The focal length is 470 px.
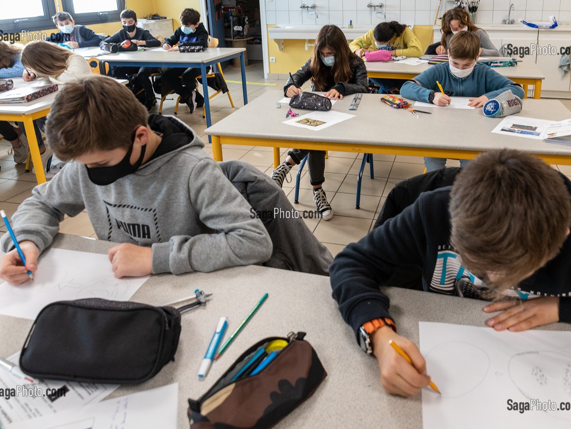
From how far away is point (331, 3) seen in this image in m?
6.23

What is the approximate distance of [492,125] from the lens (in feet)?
6.85

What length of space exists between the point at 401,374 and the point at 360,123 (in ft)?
5.29

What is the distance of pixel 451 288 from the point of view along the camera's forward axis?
105 cm

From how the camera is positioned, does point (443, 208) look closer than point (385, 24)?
Yes

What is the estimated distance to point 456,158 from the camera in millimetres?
1879

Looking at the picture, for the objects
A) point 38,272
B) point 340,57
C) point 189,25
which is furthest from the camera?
point 189,25

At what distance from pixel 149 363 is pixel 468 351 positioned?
54cm

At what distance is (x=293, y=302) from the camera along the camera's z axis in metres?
0.95

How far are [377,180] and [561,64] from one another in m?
3.38

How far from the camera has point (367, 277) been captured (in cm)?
97

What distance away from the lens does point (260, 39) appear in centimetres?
834

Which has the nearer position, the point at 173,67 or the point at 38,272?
the point at 38,272

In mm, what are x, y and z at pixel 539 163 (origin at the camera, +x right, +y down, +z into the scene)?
(400, -80, 735)

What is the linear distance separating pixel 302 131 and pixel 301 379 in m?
1.49

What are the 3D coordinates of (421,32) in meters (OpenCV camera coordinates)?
(1.59, -2.13, 5.46)

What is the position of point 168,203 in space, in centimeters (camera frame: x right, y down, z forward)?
(-29, -3, 118)

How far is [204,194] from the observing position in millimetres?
1138

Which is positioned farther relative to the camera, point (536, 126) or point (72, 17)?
point (72, 17)

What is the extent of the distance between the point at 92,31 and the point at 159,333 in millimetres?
5878

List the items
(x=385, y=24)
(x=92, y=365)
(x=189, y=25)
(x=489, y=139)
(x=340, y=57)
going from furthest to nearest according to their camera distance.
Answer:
(x=189, y=25)
(x=385, y=24)
(x=340, y=57)
(x=489, y=139)
(x=92, y=365)

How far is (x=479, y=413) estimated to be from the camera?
27.4 inches

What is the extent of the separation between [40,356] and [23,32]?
5979 mm
